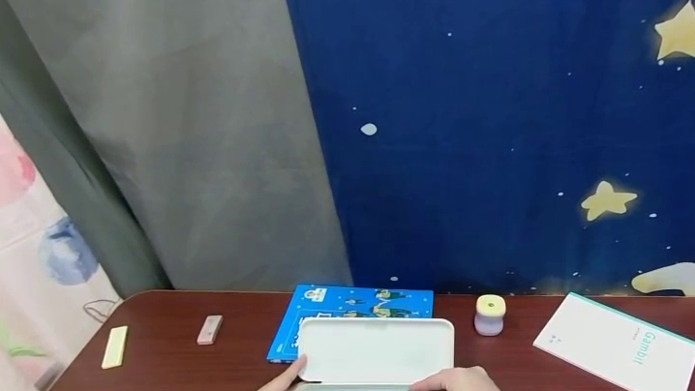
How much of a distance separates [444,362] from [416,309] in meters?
0.129

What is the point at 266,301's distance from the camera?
74.9cm

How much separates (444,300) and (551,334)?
0.586 ft

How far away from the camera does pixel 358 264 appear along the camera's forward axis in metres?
0.714

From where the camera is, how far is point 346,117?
575 millimetres

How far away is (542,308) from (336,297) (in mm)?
326

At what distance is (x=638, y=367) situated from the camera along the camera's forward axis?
0.540 meters

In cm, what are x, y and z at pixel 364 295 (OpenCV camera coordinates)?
(2.6, 17.7, 72.8)

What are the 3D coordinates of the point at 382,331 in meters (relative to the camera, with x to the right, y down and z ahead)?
(0.044, 0.198, 0.591)

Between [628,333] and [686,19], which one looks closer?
[686,19]

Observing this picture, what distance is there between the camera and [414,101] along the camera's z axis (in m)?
0.543

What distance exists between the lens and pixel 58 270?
2.282ft

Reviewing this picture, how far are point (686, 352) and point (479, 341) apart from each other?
0.983 feet

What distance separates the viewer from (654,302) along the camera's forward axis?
0.652 meters

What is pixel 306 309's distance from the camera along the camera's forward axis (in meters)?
0.720

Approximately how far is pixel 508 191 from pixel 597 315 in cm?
27.5

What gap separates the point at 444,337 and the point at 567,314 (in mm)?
225

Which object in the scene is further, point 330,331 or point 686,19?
point 330,331

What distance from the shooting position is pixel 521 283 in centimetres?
68.3

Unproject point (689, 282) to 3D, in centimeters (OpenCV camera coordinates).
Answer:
(55.0, 15.5, 63.6)
